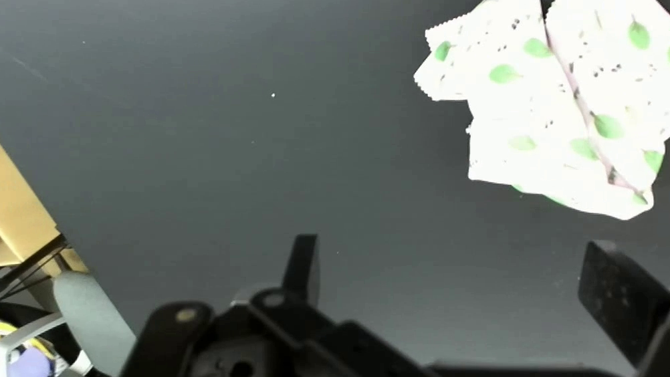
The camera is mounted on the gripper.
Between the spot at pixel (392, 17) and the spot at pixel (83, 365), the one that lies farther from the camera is the spot at pixel (83, 365).
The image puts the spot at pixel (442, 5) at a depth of 0.317 metres.
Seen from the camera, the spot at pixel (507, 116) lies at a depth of 0.285 metres.
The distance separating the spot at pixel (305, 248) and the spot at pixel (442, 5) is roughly 0.235 metres.
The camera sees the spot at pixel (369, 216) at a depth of 0.432 metres.
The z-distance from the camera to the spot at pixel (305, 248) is 0.143 metres.
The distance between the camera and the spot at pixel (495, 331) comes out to 0.452 metres.
